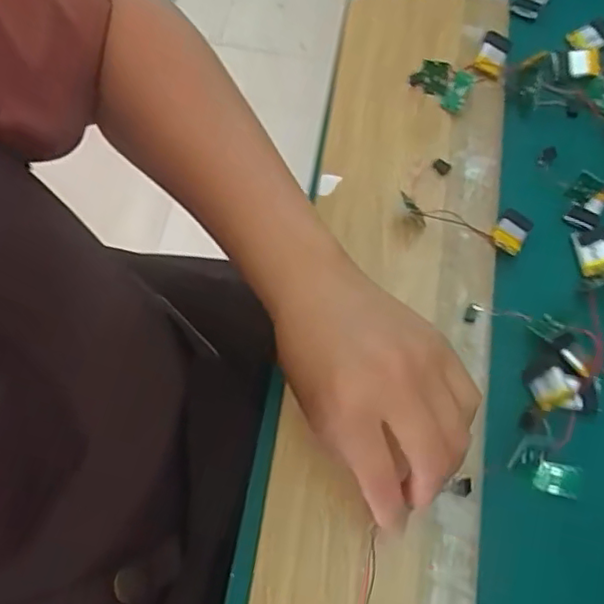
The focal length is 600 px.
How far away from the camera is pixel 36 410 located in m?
0.272

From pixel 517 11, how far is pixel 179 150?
29.1 centimetres

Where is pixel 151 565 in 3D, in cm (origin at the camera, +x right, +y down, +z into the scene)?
(-7.8, 13.7, 30.9)

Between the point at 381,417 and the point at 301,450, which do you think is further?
the point at 301,450

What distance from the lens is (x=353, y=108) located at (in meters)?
0.447

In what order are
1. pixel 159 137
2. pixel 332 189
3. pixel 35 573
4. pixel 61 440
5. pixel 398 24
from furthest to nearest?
pixel 398 24, pixel 332 189, pixel 159 137, pixel 61 440, pixel 35 573

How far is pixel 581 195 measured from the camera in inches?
15.32

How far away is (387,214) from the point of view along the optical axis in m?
0.406

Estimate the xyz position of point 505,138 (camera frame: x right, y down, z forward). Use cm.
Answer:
(14.4, -11.5, 42.8)

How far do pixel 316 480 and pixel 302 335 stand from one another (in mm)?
89

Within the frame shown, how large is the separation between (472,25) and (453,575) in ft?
1.221

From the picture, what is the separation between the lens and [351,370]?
265 millimetres

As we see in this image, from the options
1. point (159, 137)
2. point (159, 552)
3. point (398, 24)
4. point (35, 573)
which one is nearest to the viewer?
point (35, 573)

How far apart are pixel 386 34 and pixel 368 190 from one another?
12.9 centimetres

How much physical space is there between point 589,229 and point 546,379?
0.110m

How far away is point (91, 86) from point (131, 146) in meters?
0.040

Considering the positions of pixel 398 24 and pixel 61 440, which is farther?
pixel 398 24

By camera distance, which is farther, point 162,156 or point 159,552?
point 162,156

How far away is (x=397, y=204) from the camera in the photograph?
404 millimetres

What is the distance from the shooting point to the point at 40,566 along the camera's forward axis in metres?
0.255

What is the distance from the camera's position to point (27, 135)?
31.5 centimetres

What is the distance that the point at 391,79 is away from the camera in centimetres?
44.4

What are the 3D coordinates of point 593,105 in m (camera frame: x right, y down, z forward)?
(0.205, -0.138, 0.424)
